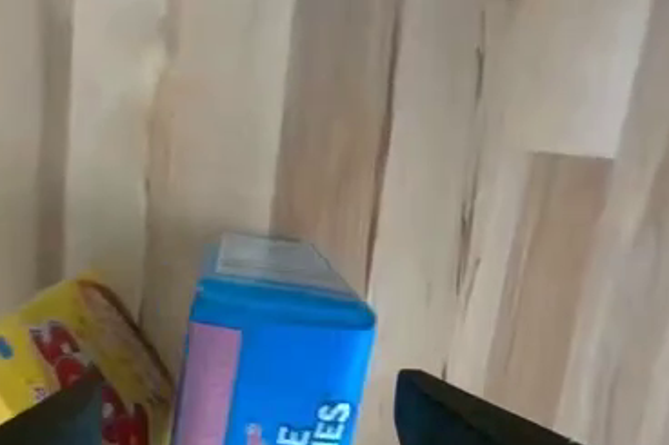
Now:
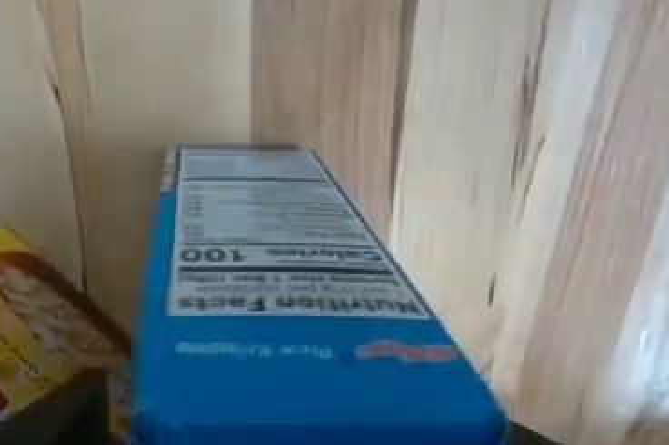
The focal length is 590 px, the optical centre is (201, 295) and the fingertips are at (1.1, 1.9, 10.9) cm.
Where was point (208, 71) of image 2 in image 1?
[246, 182]
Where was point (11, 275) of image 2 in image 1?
[95, 293]
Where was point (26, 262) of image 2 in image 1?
[105, 291]
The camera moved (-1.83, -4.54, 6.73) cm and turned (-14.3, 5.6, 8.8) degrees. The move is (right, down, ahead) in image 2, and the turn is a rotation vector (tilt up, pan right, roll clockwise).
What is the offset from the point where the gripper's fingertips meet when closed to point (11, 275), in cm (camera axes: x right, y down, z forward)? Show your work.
Same point in image 1: (95, 293)
Lens distortion: small
Corrected for the turn = (95, 293) rotated by (14.3, -5.6, -8.8) degrees = (19, 163)
Disparity in y = 163 - 275 = -112 px
Pixels from centre = 163 - 295 = -132 px
Depth = (focal length · move down - pixels from centre · move ahead) / disparity = (590 · (-4.54) - (-132) · 6.73) / (-112) = (-2678.6 - (-888.36)) / (-112) = -1790.24 / (-112) = 16.0 cm
Right of the camera = (x - centre x) · depth / focal length = (11 - 201) · 16.0 / 590 = -5.2 cm
Down from the camera = (y - centre y) · depth / focal length = (275 - 295) · 16.0 / 590 = -0.5 cm
Offset = (right, down, depth) - fingertips = (-5.2, -0.5, 16.0) - (1.1, 1.9, 10.9) = (-6.3, -2.4, 5.1) cm
Would the fingertips close on that exact spot? no
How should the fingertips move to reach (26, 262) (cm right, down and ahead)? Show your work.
Same point in image 1: (105, 291)
Lens distortion: small
Corrected for the turn = (105, 291) rotated by (14.3, -5.6, -8.8) degrees = (29, 160)
Disparity in y = 160 - 262 = -102 px
Pixels from centre = 160 - 295 = -135 px
Depth = (focal length · move down - pixels from centre · move ahead) / disparity = (590 · (-4.54) - (-135) · 6.73) / (-102) = (-2678.6 - (-908.55)) / (-102) = -1770.05 / (-102) = 17.4 cm
Right of the camera = (x - centre x) · depth / focal length = (26 - 201) · 17.4 / 590 = -5.2 cm
Down from the camera = (y - centre y) · depth / focal length = (262 - 295) · 17.4 / 590 = -1.0 cm
Offset = (right, down, depth) - fingertips = (-5.2, -1.0, 17.4) - (1.1, 1.9, 10.9) = (-6.3, -2.9, 6.5) cm
Would the fingertips close on that exact spot? no
